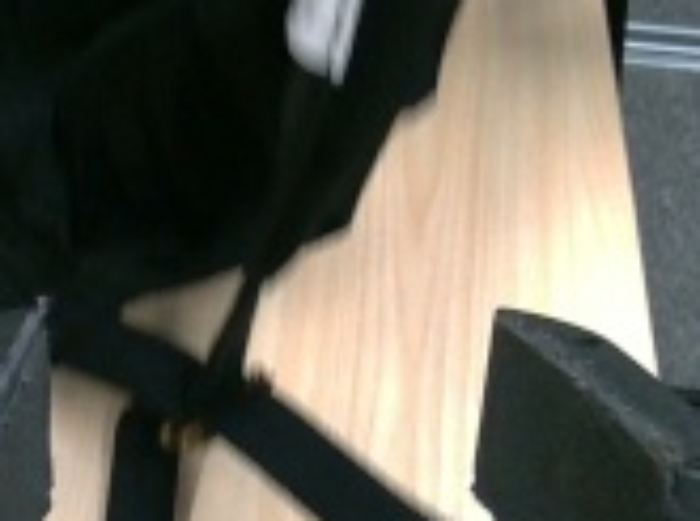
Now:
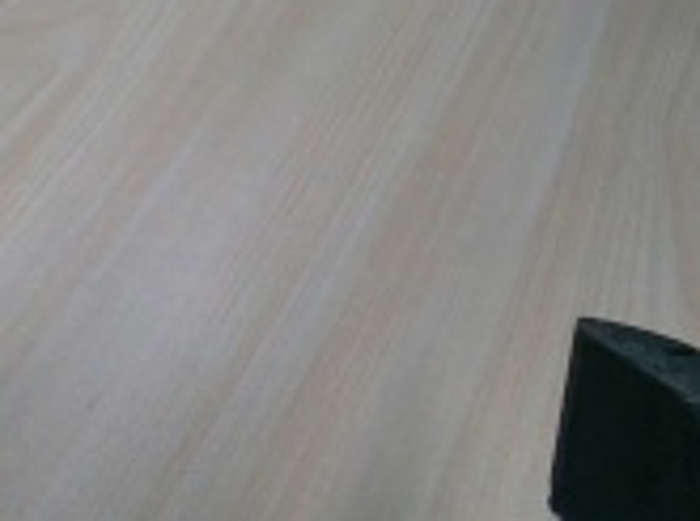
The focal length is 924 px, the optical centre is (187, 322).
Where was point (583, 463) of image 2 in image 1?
on the gripper
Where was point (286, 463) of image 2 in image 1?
out of view
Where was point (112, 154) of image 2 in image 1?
out of view
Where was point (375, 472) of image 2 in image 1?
out of view
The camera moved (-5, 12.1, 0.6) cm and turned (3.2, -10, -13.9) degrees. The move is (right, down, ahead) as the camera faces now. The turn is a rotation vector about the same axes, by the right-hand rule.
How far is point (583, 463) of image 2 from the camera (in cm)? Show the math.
Same point in image 1: it moves with the camera, so can't triangulate
Depth by eye ≈ 10.2 cm
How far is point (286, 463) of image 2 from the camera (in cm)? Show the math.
Same point in image 1: out of view, so can't triangulate
Depth by eye ≈ 16.7 cm
